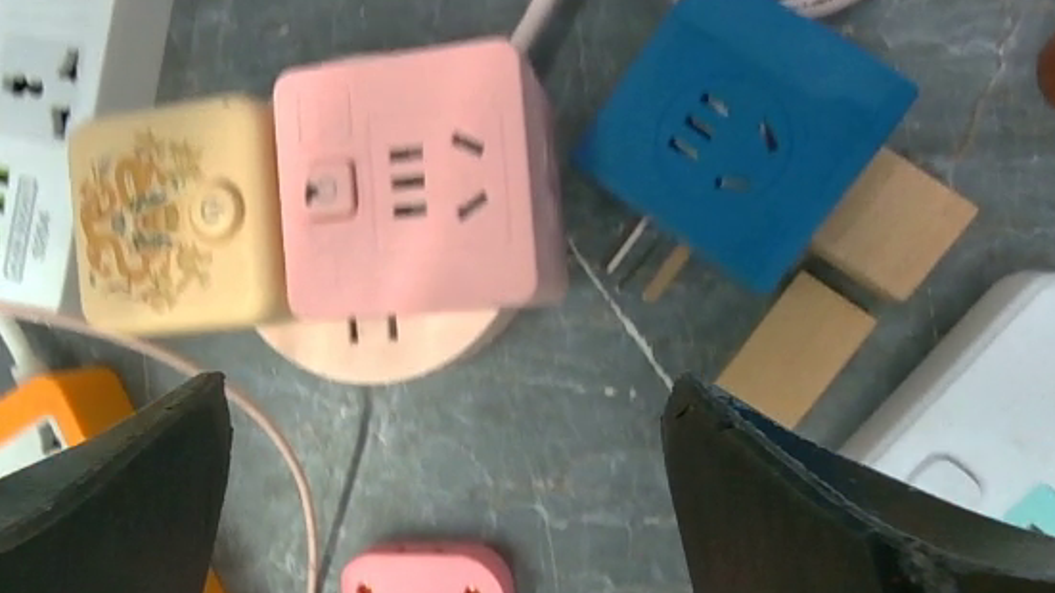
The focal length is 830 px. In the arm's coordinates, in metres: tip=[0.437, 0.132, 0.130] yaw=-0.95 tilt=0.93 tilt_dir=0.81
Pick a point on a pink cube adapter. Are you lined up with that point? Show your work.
Pink cube adapter: at (410, 129)
Where the gripper would land if lowered vertically: (545, 354)
Gap right in the image: about -0.017 m
Gap up in the image: about 0.055 m
Image right, in the arm's axes = (cos(yaw), sin(yaw)) = (cos(-0.95), sin(-0.95)) = (0.582, -0.813)
Image up, in the arm's axes = (-sin(yaw), cos(yaw)) = (0.813, 0.582)
Move = gap right * image right + gap up * image up = -0.017 * (0.582, -0.813) + 0.055 * (0.813, 0.582) = (0.035, 0.046) m
Target = tip + move = (0.437, 0.132) + (0.035, 0.046) = (0.472, 0.178) m
Distance to move = sqrt(0.035^2 + 0.046^2) = 0.058 m
Lined up (within 0.02 m)? 0.058 >= 0.02, so no
